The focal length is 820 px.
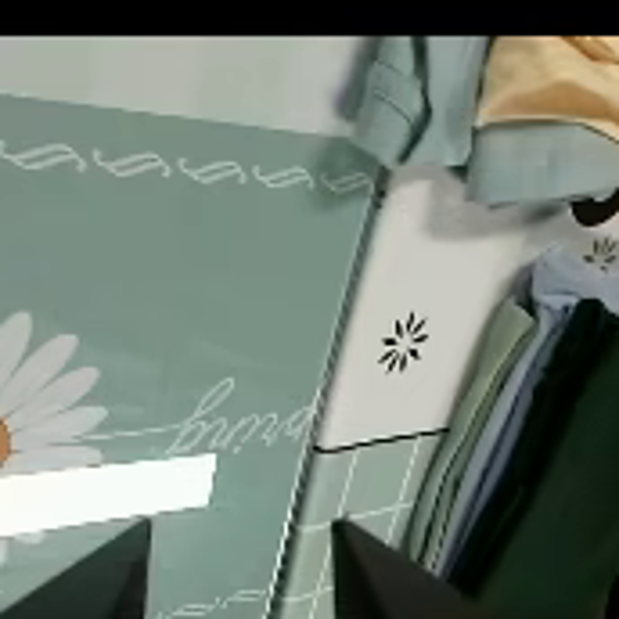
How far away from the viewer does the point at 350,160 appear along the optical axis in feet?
1.253

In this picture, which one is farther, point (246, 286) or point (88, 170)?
point (246, 286)

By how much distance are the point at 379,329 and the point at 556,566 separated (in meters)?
0.194

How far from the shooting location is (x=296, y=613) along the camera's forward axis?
47.3 cm

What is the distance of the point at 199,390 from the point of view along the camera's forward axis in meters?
0.375

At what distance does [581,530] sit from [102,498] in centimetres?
28.4

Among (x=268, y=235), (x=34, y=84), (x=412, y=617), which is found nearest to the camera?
(x=412, y=617)

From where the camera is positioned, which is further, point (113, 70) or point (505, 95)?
point (505, 95)

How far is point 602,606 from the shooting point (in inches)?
20.23

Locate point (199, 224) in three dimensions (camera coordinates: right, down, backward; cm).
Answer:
(-4.6, -3.5, -34.4)

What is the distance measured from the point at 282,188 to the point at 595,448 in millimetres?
239

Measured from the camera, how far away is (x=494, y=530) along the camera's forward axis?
481mm

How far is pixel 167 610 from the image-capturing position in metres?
0.415

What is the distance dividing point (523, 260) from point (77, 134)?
0.273 meters

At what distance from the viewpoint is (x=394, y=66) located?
35.0 cm

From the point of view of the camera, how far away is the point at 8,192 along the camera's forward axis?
289mm

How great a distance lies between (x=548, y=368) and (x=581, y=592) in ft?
0.486

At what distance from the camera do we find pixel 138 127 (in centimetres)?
31.2

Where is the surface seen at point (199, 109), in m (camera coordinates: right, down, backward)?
(-0.043, -0.077, -0.326)

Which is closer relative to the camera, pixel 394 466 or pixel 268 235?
pixel 268 235

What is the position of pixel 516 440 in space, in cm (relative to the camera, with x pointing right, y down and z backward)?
(11.6, 7.5, -47.4)

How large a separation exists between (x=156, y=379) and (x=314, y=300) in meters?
0.088

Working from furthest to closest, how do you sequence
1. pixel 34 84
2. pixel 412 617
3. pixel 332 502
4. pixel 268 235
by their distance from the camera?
1. pixel 332 502
2. pixel 268 235
3. pixel 34 84
4. pixel 412 617
